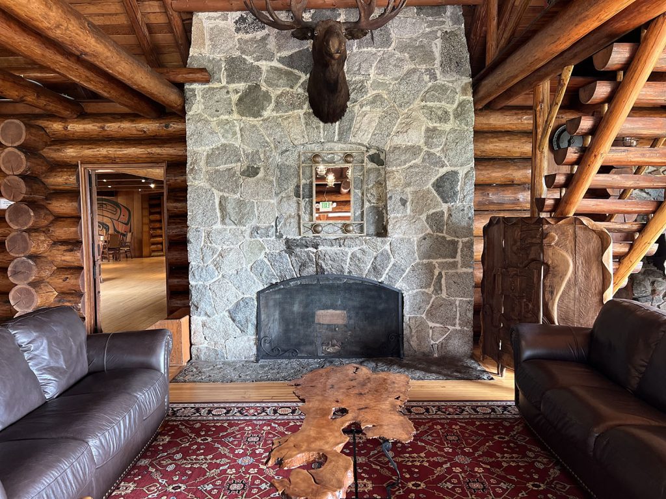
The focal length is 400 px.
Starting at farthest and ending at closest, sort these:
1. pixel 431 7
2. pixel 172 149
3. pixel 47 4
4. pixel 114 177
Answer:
pixel 114 177
pixel 172 149
pixel 431 7
pixel 47 4

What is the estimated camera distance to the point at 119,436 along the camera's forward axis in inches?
79.4

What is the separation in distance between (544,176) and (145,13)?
162 inches

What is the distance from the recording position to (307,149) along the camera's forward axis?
159 inches

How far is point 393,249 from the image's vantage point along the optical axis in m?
3.99

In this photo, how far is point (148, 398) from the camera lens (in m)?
2.37

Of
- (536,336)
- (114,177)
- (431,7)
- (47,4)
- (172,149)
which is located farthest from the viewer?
(114,177)

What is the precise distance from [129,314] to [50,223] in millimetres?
2074

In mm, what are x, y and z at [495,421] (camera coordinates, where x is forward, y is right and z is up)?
(2807, 1147, -1216)

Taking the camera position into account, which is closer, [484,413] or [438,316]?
[484,413]

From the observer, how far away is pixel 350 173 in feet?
13.4

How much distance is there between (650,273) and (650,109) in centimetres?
191

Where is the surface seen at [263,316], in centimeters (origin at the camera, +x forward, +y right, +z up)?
(405, -71, -69)

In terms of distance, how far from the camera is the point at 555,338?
106 inches

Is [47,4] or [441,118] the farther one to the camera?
[441,118]

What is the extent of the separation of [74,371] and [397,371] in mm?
2524

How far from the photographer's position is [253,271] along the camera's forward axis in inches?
159

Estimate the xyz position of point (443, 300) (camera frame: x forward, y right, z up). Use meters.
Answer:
(4.04, 1.12, -0.52)

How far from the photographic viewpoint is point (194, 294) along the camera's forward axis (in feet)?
13.3

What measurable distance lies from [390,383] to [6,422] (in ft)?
6.42

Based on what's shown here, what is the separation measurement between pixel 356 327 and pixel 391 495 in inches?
82.7

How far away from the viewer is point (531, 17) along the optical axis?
12.9ft
